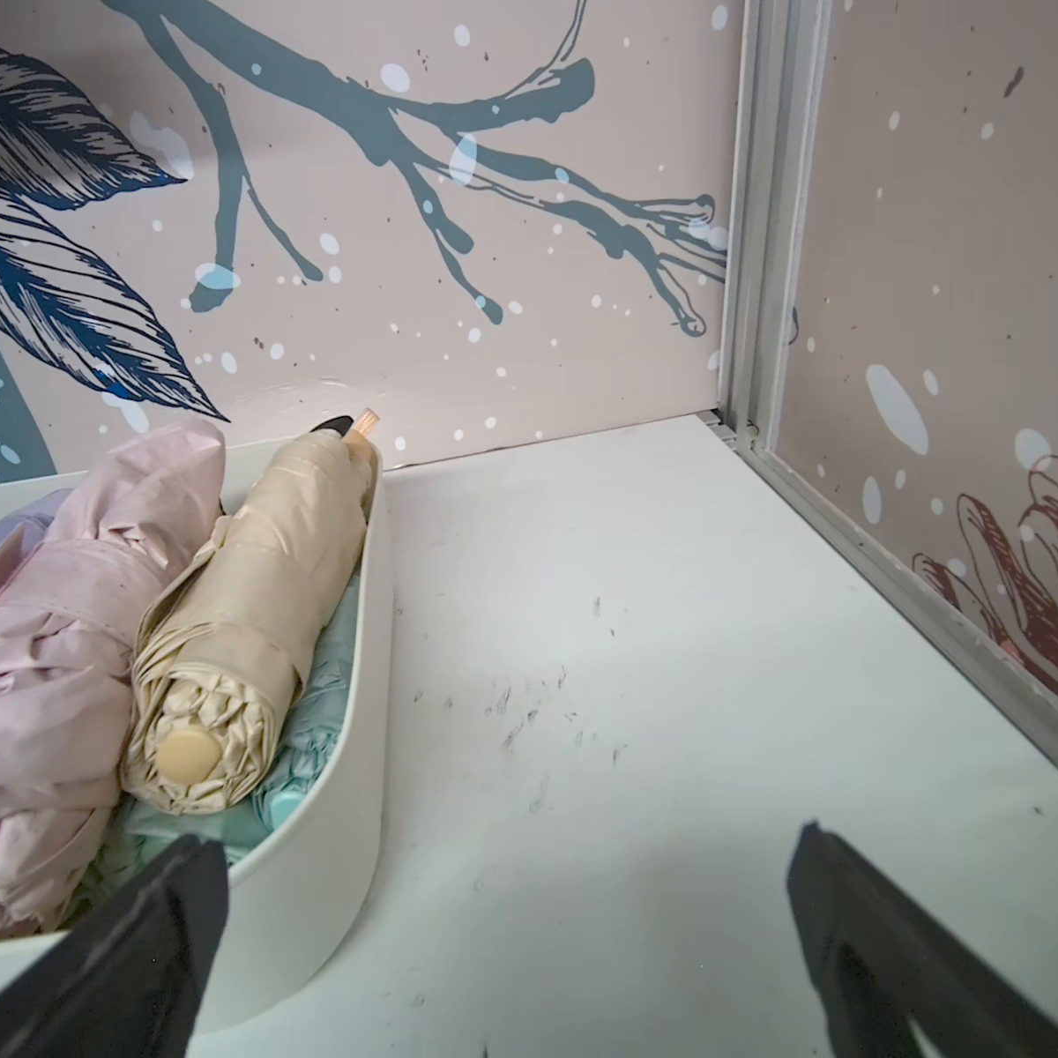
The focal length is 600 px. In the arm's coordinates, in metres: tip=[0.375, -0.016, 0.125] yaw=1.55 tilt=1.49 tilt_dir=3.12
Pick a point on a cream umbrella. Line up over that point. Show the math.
Cream umbrella: pixel (248, 622)
Where the gripper would land: below the picture
Offset right in the picture ≈ -0.077 m
Offset up in the picture ≈ 0.080 m
Picture right, in the arm's axes = (cos(yaw), sin(yaw)) = (cos(1.55), sin(1.55)) = (0.021, 1.000)
Picture up, in the arm's axes = (-sin(yaw), cos(yaw)) = (-1.000, 0.021)
Move = offset right × picture right + offset up × picture up = -0.077 × (0.021, 1.000) + 0.080 × (-1.000, 0.021) = (-0.082, -0.075) m
Goal = tip + move = (0.375, -0.016) + (-0.082, -0.075) = (0.293, -0.091) m
Length of the move = √((-0.082)² + (-0.075)²) = 0.111 m
Lined up to begin with (within 0.02 m)? 0.111 ≥ 0.02, so no
